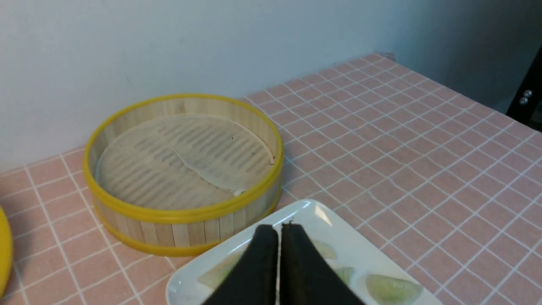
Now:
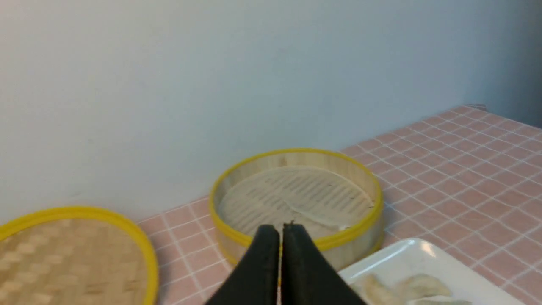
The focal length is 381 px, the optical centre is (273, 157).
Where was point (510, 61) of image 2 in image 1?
[422, 10]
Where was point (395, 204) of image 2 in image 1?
[296, 159]
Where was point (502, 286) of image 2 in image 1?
[382, 247]
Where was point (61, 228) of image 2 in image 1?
out of view
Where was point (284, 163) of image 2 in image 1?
[183, 110]
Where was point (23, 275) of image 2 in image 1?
out of view
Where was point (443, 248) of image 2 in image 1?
[334, 209]
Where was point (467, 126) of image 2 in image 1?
[374, 77]
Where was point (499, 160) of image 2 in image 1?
[398, 115]
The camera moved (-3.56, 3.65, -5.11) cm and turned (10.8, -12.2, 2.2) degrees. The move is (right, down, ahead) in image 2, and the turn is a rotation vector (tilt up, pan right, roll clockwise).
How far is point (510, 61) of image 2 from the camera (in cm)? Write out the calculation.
In image 1: (422, 10)
Lens distortion: small
Without the rotation = (422, 10) rotated by (-10.8, 12.2, -2.2) degrees = (508, 69)
Disparity in y = 69 − 61 = 8 px, too small to triangulate
Estimated depth ≈ 102.1 cm
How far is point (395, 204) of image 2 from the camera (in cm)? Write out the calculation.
In image 1: (296, 159)
Lens distortion: small
Without the rotation = (296, 159) rotated by (-10.8, 12.2, -2.2) degrees = (383, 231)
Disparity in y = 231 − 204 = 27 px
Pixels from centre = 231 − 157 = 74 px
Depth = (focal length × move down − pixels from centre × move ahead) ÷ disparity = (381 × 3.65 − 74 × (-5.11)) ÷ 27 = (1390.65 − (-378.14)) ÷ 27 = 1768.79 ÷ 27 = 65.5 cm
